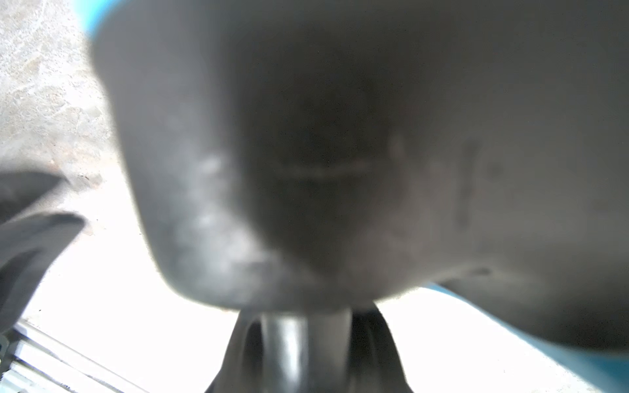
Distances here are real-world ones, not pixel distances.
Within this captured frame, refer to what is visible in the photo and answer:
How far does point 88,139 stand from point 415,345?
423mm

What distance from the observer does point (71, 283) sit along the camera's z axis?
0.26m

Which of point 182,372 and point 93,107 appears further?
point 182,372

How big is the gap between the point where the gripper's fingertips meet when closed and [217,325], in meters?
0.20

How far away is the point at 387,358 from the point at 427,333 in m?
0.23

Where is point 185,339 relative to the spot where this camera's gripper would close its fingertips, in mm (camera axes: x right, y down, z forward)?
(-139, 92, 168)

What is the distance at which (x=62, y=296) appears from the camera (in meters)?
0.27

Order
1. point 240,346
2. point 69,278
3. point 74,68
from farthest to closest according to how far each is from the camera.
point 69,278 > point 74,68 > point 240,346

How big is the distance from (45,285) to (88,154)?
16.3 cm

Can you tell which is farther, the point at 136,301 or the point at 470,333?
the point at 136,301

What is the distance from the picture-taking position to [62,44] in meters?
0.24

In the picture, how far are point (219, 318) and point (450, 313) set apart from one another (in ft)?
0.85

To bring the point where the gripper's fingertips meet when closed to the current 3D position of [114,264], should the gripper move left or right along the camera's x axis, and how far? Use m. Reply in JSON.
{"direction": "left", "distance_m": 0.220}

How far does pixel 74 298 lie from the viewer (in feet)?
0.87

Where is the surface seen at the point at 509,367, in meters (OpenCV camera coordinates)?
(0.227, 0.160, 0.241)

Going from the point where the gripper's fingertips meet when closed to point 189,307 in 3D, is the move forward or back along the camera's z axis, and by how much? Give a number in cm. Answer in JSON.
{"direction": "forward", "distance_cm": 16.3}

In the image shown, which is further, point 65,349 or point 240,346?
point 65,349

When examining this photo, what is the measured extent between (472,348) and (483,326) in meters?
0.03

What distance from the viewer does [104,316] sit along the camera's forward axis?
26.6 centimetres

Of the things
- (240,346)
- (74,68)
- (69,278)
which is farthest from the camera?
(69,278)

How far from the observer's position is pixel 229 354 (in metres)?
0.06

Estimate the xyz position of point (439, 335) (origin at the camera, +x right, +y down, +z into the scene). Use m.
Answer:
(0.150, 0.128, 0.242)

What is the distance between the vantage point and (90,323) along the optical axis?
0.880 feet

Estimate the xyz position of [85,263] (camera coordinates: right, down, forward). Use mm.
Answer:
(-258, 57, 260)

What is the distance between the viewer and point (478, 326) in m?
0.24

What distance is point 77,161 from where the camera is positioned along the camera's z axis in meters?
0.25

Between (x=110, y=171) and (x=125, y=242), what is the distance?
77 mm
